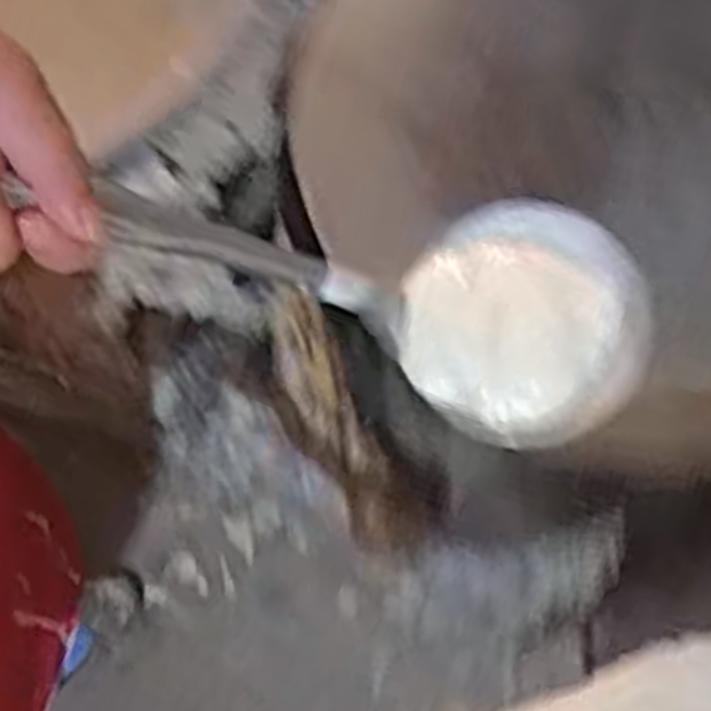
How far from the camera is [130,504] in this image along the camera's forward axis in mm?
1505

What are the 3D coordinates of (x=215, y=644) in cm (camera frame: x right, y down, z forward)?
(-17.4, 35.8, 143.5)

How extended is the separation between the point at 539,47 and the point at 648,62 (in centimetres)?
6.2

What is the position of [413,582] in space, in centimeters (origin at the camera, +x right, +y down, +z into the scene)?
(7.0, 27.7, 143.5)

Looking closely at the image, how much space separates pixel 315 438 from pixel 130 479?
66.9cm

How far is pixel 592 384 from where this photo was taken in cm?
47.0

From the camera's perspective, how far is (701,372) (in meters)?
0.65

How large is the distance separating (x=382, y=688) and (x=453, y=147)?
0.87 meters

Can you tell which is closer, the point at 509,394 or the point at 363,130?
the point at 509,394

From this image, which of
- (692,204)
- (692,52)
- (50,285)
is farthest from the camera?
(50,285)

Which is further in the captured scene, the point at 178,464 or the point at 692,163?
the point at 178,464

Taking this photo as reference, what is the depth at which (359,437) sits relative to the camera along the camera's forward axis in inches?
32.88

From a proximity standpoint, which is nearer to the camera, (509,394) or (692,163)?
(509,394)

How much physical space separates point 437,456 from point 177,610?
32.26 inches

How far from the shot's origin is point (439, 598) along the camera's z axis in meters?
1.40

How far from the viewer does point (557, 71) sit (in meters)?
0.70

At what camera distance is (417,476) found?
0.80 metres

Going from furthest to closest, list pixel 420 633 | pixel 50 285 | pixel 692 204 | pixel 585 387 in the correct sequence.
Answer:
pixel 420 633, pixel 50 285, pixel 692 204, pixel 585 387

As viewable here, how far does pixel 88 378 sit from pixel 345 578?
539mm

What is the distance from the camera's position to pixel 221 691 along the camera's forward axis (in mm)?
1416

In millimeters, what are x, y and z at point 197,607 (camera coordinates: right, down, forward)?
(-199, 318, 1460)

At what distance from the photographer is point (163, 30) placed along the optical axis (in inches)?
40.95

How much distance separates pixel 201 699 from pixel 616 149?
930 millimetres
